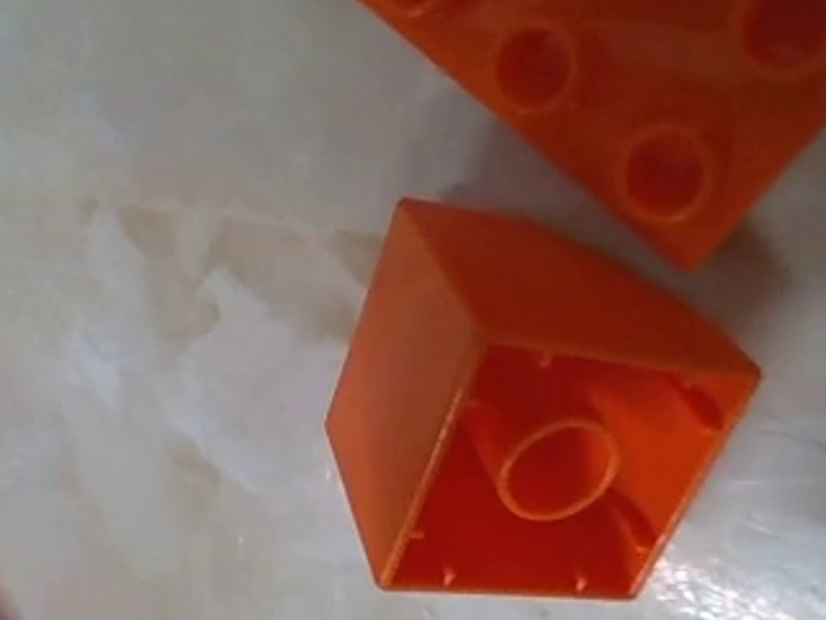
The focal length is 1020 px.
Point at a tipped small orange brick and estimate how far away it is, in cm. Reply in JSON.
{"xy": [539, 400], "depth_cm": 9.9}
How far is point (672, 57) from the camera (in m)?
0.093
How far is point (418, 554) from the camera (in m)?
0.104
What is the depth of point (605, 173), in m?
0.099
